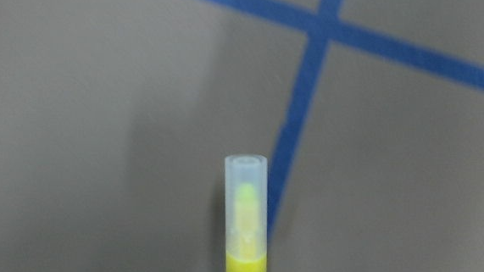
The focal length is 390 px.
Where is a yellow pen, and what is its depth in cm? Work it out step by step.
Position in the image: (245, 170)
Edges: (225, 224), (266, 224)
Apparent span = 266 - 225 = 41 px
Real span ≈ 1.5 cm
Depth = focal length × real span / apparent span = 390 × 1.5 / 41 = 14.3 cm
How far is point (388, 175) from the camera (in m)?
0.20
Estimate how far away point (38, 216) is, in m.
0.20
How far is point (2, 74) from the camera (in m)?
0.20
